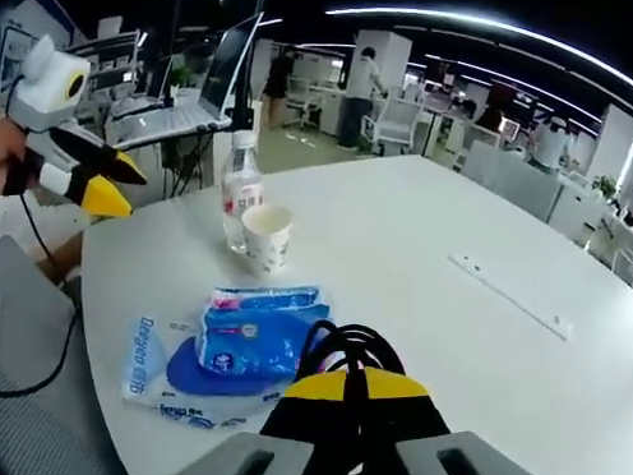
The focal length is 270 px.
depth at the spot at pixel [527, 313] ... 35 centimeters.
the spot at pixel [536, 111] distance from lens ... 212 centimeters.
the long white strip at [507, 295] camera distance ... 38 centimeters.
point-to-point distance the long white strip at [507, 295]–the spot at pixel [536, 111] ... 325 centimeters.
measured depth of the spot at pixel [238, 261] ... 39 centimeters.
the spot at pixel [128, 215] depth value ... 19 centimeters.
